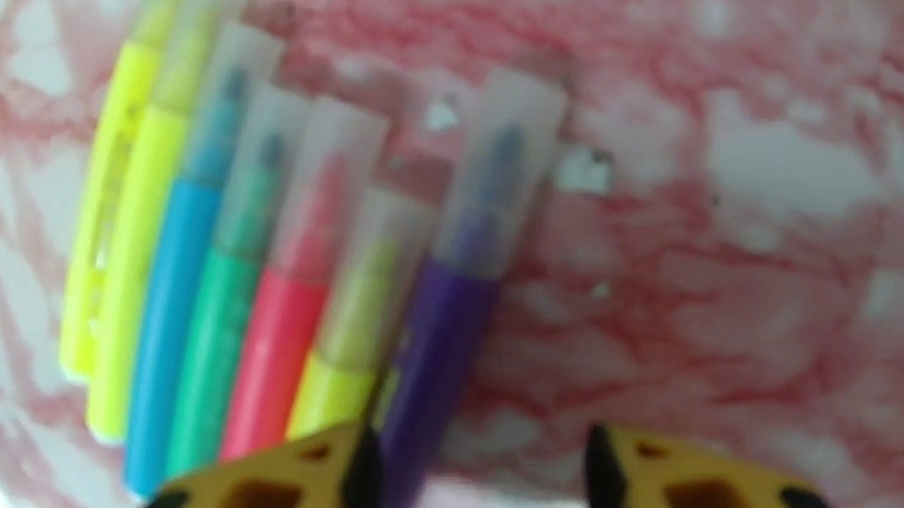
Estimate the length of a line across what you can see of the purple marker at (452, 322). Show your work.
True size ≈ 1.5 cm
Endpoints: (409, 307), (483, 333)
Apparent size = √((483 − 409)² + (333 − 307)²) = 78 px
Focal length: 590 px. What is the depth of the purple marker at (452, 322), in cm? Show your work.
Depth = focal length × true size / apparent size = 590 × 1.5 / 78 = 11.3 cm
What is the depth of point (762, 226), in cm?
10.2
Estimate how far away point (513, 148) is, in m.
0.109
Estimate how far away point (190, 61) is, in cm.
11.9
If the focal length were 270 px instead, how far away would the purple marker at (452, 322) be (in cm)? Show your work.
Depth = focal length × true size / apparent size = 270 × 1.5 / 78 = 5.2 cm
